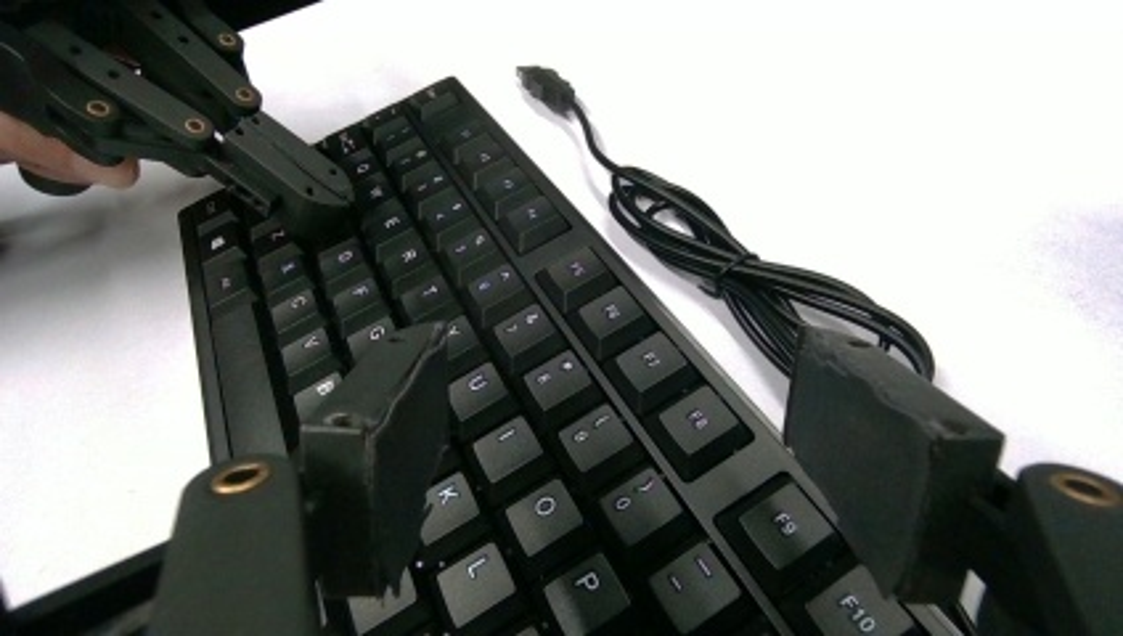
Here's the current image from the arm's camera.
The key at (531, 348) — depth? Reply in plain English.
From the viewpoint of this photo, the key at (531, 348) is 0.153 m away.
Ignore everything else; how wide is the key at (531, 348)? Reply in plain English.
A grasp on the key at (531, 348) requires a jaw opening of about 0.016 m.
